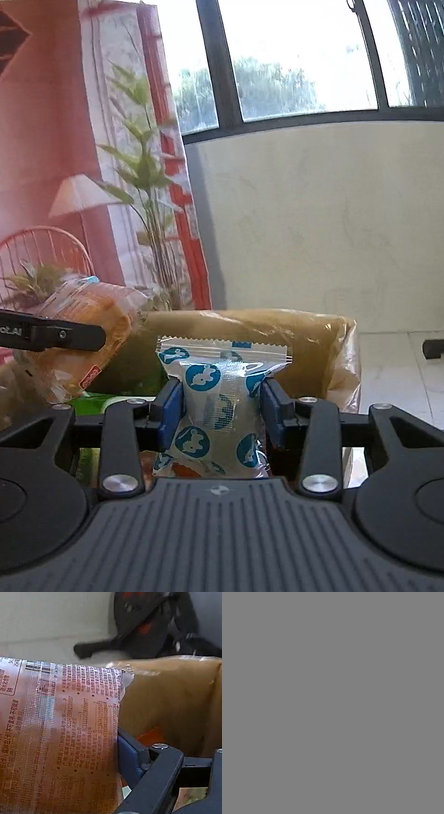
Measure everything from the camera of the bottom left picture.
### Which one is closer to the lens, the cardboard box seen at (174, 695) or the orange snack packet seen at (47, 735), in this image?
orange snack packet

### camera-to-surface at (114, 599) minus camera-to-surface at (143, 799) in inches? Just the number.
58

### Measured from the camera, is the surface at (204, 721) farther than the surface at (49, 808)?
Yes

